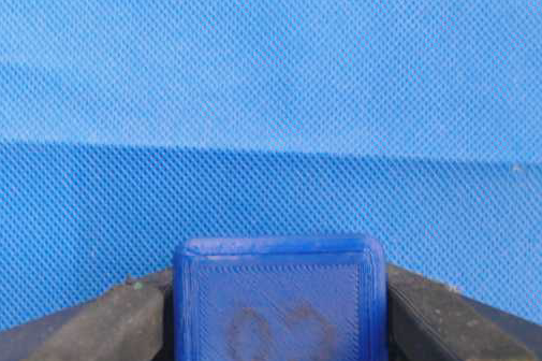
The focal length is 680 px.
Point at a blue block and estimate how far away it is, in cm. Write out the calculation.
Pixel: (278, 332)
Opposite edges: (175, 338), (385, 335)
Apparent span = √((385 − 175)² + (338 − 335)²) = 210 px
True span ≈ 4.1 cm
Distance from the camera = focal length × true span / apparent span = 680 × 4.1 / 210 = 13.3 cm
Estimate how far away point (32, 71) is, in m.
0.170
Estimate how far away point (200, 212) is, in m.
0.173
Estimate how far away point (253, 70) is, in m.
0.171
